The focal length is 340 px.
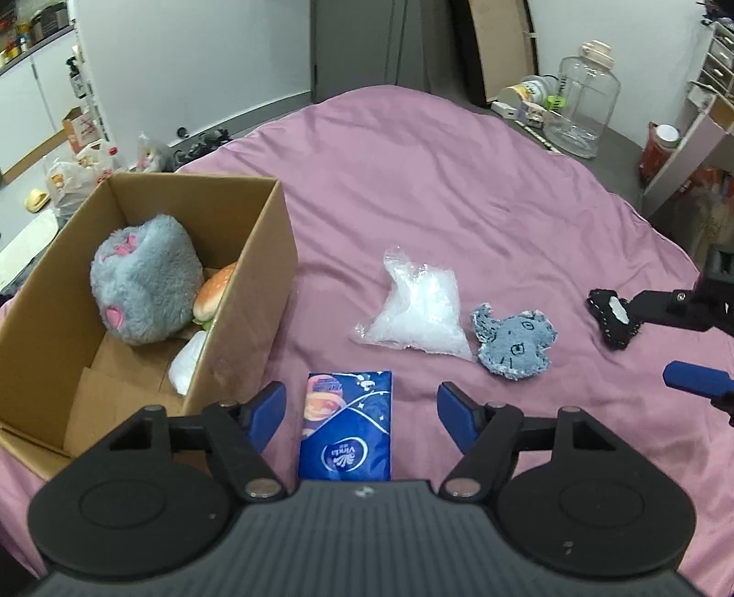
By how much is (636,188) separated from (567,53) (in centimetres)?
45.9

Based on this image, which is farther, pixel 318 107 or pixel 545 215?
pixel 318 107

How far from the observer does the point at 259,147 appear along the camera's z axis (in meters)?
0.366

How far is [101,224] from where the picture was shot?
0.663 ft

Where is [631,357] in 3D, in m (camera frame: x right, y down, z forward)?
(0.231, 0.044, 0.224)

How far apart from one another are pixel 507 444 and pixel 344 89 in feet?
4.989

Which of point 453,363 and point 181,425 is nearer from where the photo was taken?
point 181,425

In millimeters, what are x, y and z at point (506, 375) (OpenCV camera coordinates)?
(92, 44, 202)

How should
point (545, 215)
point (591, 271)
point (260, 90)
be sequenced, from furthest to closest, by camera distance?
point (260, 90) → point (545, 215) → point (591, 271)

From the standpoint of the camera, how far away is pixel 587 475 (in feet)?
0.180

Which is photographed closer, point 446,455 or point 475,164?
point 446,455

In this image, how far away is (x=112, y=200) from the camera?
0.684 ft

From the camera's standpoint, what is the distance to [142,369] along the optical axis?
0.210 m

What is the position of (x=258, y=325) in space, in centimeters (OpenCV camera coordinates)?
(-5.9, 1.1, 18.9)

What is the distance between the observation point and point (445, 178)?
1.095 feet

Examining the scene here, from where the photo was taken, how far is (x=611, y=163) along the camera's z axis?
48.4cm

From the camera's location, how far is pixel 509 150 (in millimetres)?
374

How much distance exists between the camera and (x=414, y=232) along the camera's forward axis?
296 mm

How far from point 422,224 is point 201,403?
24.0cm

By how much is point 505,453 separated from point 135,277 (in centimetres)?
21.1

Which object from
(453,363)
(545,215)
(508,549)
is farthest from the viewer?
(545,215)

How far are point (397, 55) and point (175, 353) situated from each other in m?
1.215

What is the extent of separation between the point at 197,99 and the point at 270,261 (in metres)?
1.280
